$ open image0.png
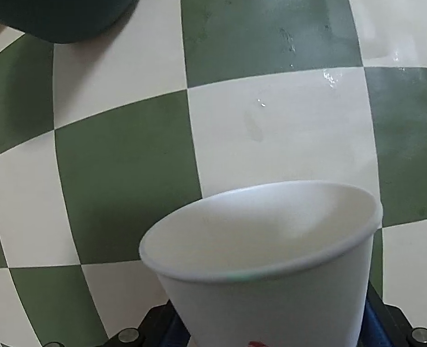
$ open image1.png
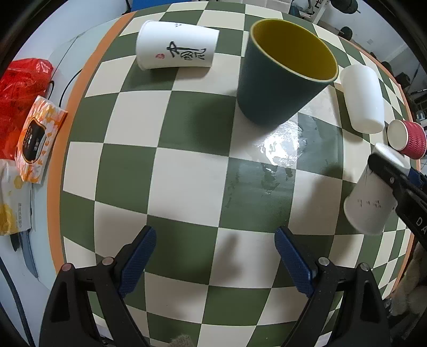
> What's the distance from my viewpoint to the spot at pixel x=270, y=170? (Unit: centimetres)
17 centimetres.
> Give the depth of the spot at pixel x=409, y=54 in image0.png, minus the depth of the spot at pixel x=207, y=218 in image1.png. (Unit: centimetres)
-6 centimetres.
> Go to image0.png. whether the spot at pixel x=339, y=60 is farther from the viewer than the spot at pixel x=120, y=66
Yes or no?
No.
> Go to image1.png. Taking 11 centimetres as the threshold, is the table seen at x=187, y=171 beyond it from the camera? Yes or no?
Yes.
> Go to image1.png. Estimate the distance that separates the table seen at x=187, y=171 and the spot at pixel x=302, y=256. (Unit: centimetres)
13 centimetres.
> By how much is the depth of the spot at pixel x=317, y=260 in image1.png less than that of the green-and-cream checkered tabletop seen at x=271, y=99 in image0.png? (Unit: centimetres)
6 centimetres.
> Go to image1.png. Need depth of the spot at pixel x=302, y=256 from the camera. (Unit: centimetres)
7 centimetres.
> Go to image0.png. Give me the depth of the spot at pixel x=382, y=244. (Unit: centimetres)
12 centimetres.
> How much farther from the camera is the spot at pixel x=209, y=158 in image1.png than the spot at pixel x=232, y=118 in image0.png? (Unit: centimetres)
4 centimetres.
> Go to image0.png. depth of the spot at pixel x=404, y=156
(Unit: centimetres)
12 centimetres.
